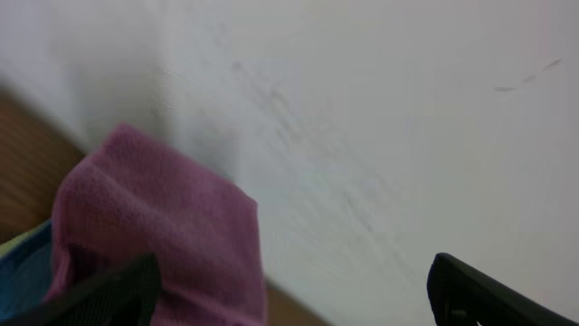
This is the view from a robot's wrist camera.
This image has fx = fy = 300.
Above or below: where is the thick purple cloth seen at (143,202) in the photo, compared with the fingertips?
Above.
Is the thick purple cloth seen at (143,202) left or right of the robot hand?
Left.
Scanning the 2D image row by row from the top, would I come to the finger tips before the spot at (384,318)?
Yes.
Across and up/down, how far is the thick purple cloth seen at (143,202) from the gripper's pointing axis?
0.085 m to the left / 0.022 m down.
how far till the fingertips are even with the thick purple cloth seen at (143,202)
~0.071 m.
